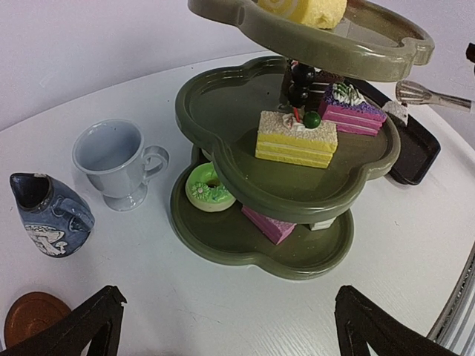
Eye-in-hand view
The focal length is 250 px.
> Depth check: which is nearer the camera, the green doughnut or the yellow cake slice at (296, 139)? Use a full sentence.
Depth-wise, of the green doughnut and the yellow cake slice at (296, 139), the nearer is the yellow cake slice.
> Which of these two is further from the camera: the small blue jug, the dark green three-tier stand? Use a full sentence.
Of the small blue jug and the dark green three-tier stand, the camera is farther from the dark green three-tier stand.
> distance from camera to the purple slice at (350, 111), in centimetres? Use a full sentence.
In camera coordinates, the purple slice at (350, 111) has a depth of 22.9 cm.
